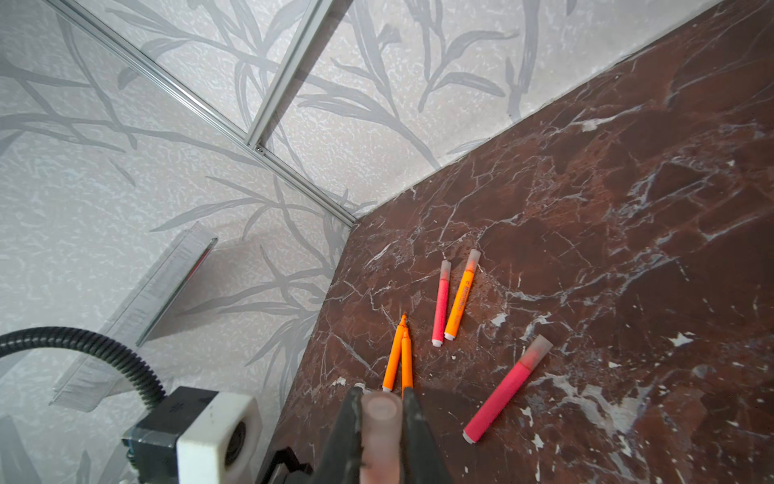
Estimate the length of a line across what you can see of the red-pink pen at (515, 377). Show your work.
Physical span ≈ 13.1 cm
Opposite edges: (466, 440), (546, 339)
Span in the image = √((546 − 466)² + (440 − 339)²) = 129 px
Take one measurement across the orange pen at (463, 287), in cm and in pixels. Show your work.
Physical span ≈ 13.4 cm
Opposite edges: (448, 339), (475, 250)
Span in the image = √((475 − 448)² + (339 − 250)²) = 93 px
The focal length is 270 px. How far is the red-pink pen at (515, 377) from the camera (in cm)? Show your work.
Distance = focal length × physical span / span in the image = 270 × 13.1 / 129 = 27.4 cm
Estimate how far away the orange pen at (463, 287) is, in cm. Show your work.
Distance = focal length × physical span / span in the image = 270 × 13.4 / 93 = 38.9 cm
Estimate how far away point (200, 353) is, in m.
0.64
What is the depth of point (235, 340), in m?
0.69
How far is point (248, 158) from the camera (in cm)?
82.1
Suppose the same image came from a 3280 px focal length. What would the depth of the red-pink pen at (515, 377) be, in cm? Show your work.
Distance = focal length × physical span / span in the image = 3280 × 13.1 / 129 = 333.1 cm
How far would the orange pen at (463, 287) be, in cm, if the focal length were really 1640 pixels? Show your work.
Distance = focal length × physical span / span in the image = 1640 × 13.4 / 93 = 236.3 cm
